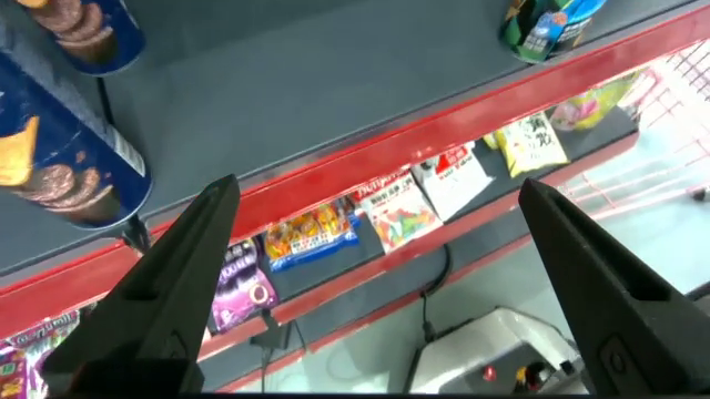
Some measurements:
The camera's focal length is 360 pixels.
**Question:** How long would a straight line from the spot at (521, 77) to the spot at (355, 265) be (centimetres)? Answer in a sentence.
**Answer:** The 3D distance between the spot at (521, 77) and the spot at (355, 265) comes to 44.1 cm.

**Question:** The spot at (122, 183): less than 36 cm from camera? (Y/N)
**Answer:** Y.

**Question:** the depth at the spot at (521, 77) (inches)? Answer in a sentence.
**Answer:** The estimated depth of the spot at (521, 77) from the camera is 12.2 in.

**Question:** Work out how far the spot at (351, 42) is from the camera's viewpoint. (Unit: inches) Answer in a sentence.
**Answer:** Along the camera's viewing axis, the spot at (351, 42) is 12.9 in out.

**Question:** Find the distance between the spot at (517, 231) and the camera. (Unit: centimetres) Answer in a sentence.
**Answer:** The spot at (517, 231) has a depth from the camera of 114.2 cm.

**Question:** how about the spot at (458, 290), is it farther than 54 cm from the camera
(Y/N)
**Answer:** Y.

